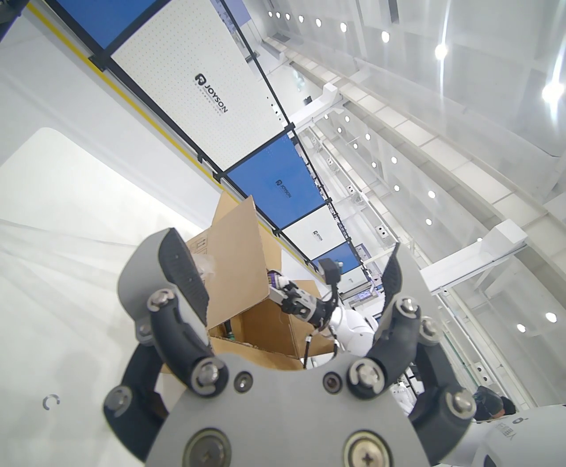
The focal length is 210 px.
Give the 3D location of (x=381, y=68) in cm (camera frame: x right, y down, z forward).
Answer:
(392.6, -697.3, 849.9)

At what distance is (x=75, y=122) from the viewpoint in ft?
3.79

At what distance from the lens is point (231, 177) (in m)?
2.76

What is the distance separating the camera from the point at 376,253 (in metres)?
8.86

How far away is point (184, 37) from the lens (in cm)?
166.9

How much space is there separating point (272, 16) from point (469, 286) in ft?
49.36

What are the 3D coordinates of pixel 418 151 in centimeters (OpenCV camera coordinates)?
(552.7, -349.0, 873.4)

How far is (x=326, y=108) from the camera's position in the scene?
386.34 inches

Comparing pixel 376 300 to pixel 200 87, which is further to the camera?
pixel 376 300

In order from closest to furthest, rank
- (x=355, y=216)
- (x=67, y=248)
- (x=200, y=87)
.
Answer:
1. (x=67, y=248)
2. (x=200, y=87)
3. (x=355, y=216)

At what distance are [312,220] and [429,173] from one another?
749.2 cm

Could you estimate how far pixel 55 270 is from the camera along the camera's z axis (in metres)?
0.30

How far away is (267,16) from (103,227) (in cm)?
1322.5

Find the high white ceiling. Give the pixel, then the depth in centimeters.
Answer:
(507,135), 592.7 centimeters

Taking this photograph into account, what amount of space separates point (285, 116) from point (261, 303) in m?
2.37

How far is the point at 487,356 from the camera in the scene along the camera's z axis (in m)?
7.61

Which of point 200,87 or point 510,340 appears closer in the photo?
point 200,87

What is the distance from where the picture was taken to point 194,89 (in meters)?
1.97
